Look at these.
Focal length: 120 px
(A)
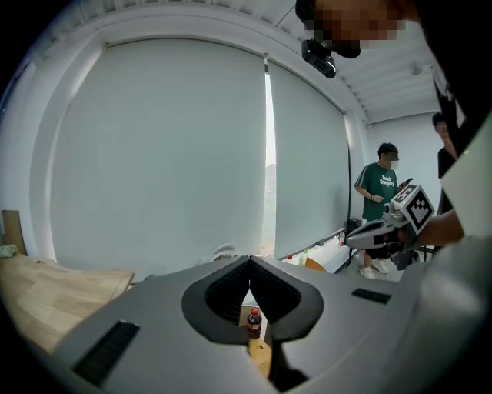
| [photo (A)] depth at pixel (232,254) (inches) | 32 |
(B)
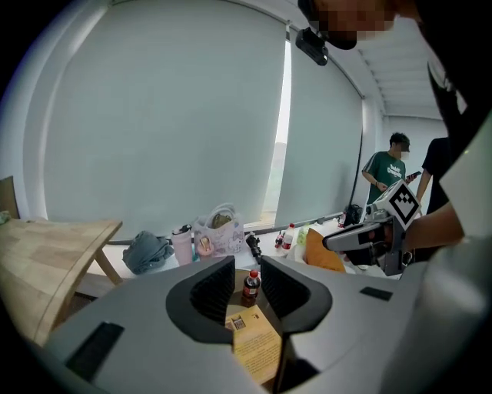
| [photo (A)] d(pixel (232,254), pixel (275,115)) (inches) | 46 |
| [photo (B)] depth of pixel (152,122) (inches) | 17 |
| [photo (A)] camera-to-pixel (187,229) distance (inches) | 26 |
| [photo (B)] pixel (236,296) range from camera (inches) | 16 |
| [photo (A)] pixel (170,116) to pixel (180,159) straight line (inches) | 12 |
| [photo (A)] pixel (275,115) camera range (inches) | 34 |
